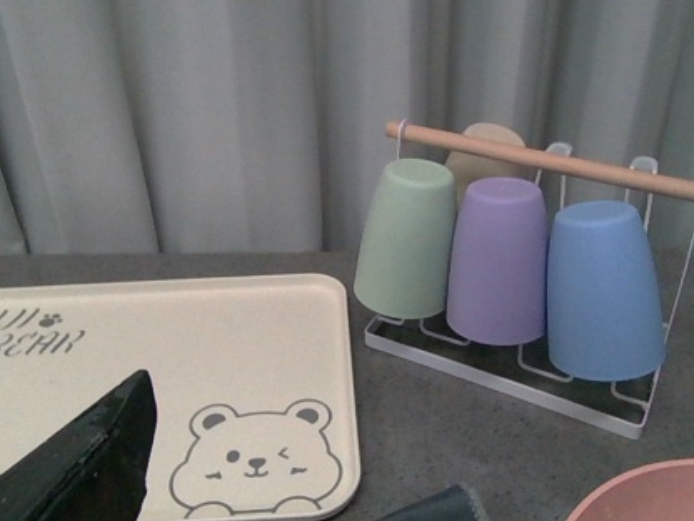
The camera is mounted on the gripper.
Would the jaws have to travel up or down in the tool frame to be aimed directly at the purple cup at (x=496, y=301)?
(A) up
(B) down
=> (B) down
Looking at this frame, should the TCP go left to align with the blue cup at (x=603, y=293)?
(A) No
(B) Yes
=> (A) No
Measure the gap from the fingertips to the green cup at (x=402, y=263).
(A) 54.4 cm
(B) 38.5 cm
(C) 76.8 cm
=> (B) 38.5 cm
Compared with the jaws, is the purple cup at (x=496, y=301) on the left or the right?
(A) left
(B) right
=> (B) right
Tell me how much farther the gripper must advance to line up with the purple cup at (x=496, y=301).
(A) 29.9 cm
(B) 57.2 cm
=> (A) 29.9 cm
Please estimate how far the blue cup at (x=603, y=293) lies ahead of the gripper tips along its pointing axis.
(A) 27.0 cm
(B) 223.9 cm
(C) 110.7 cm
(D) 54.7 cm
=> (A) 27.0 cm
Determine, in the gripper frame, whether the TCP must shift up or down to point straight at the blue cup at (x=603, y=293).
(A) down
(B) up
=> (A) down
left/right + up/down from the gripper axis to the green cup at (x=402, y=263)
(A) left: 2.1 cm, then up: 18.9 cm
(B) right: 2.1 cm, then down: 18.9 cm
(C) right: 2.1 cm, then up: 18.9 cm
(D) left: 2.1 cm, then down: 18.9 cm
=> (B) right: 2.1 cm, then down: 18.9 cm
